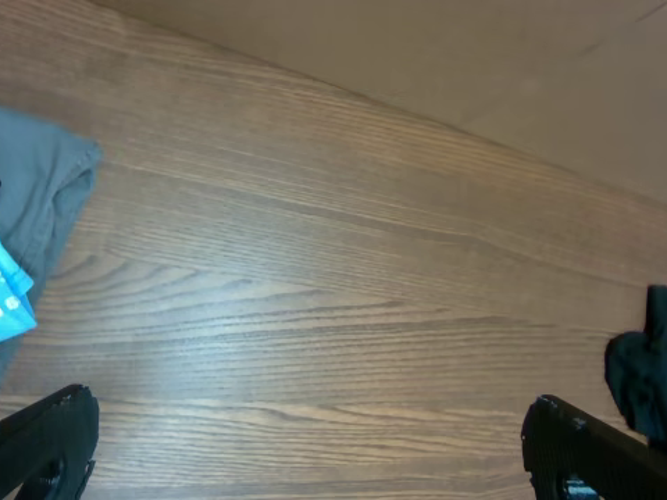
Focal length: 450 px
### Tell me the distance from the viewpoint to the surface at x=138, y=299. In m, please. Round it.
About 0.40 metres.

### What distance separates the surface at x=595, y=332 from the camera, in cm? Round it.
About 69 centimetres.

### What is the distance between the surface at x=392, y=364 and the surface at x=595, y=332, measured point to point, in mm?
It's about 374 millimetres.

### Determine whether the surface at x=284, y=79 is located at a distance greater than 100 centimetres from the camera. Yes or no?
no

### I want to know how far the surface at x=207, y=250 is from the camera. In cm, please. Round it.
Roughly 44 centimetres.

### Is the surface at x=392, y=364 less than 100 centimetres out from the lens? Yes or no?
yes

